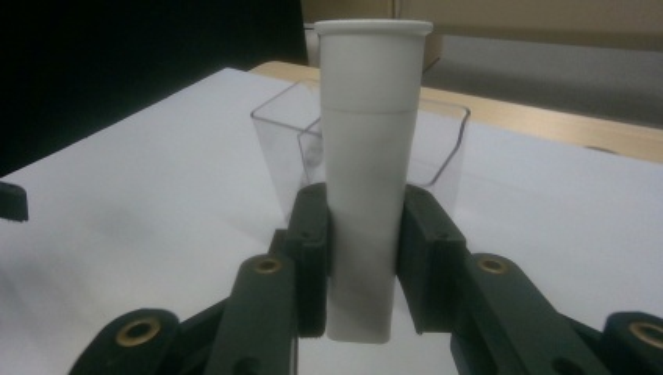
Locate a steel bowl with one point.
I can't see the steel bowl here.
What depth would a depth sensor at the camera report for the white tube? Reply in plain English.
7.8 cm or so.
